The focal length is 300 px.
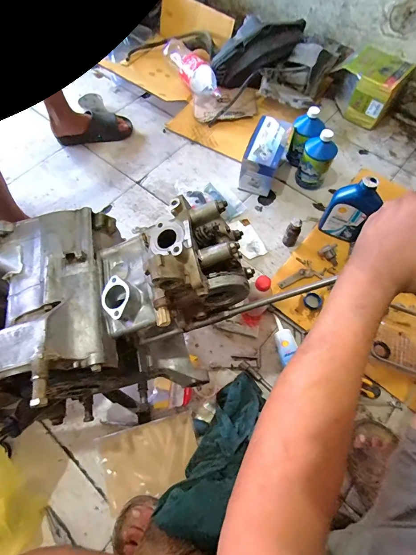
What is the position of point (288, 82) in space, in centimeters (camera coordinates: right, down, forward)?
(28.9, -70.1, 108.4)

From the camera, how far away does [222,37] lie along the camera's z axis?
115.4 centimetres

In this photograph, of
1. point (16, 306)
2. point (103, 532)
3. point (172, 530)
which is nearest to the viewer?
point (16, 306)

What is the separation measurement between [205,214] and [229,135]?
2.617ft

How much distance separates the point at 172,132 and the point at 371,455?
3.504 feet

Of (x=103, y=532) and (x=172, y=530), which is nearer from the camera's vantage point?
(x=172, y=530)

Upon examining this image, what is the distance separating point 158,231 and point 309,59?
106.0 cm

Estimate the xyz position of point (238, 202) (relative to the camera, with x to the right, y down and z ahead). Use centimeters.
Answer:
(9.2, -22.3, 89.7)

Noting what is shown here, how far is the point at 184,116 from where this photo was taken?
1.058 meters

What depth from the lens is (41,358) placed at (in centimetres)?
28.9

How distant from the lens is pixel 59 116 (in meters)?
0.949

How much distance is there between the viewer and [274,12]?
114.9 centimetres

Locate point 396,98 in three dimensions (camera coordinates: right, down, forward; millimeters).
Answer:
(651, -620, 1044)

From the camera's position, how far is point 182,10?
1.155 metres

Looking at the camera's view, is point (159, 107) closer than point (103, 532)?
No

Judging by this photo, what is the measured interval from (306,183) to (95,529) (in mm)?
980

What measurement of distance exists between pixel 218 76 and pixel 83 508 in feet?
4.377

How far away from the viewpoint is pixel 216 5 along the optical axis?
1.309 metres

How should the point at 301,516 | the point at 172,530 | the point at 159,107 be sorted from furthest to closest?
the point at 159,107 > the point at 172,530 > the point at 301,516

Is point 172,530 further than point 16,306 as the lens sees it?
Yes

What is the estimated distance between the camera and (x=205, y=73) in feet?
3.554

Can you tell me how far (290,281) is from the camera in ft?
2.553

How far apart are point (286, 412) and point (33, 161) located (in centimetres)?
115.1
